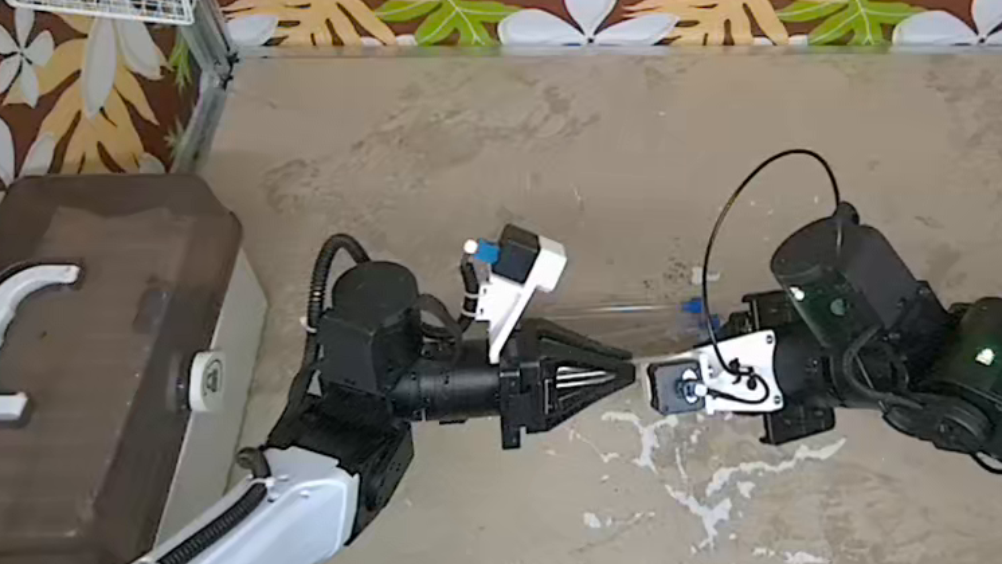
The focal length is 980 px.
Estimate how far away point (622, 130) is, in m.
1.16
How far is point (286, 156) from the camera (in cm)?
113.6
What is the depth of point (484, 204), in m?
1.09
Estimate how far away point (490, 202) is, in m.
1.09
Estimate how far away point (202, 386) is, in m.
0.79
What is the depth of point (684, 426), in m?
0.93
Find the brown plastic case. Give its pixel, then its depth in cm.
(75, 324), 77.8 cm
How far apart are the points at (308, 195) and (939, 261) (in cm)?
69.1
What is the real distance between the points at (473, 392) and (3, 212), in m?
0.45
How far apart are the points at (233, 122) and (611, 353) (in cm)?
67.1
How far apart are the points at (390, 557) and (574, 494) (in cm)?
16.7
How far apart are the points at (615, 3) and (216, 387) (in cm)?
64.1
